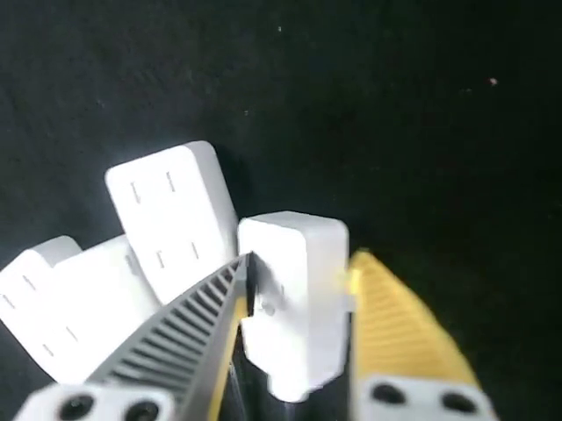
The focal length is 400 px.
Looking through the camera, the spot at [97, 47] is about 0.124 metres away.
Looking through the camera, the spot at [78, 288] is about 0.127 metres away.
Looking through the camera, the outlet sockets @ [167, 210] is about 0.122 metres away.
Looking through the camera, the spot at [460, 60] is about 0.110 metres away.
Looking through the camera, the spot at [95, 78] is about 0.127 metres away.
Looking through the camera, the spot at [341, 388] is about 0.141 metres away.
